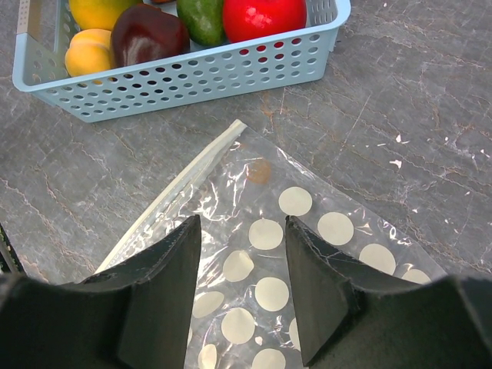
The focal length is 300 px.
**Question:** how far is the basket at pixel [289, 58] in front of gripper along the direction its pointing
**Answer:** 17.4 cm

**Question:** sideways move needed to align with the basket at pixel [289, 58]?
**Answer:** 4.1 cm to the right

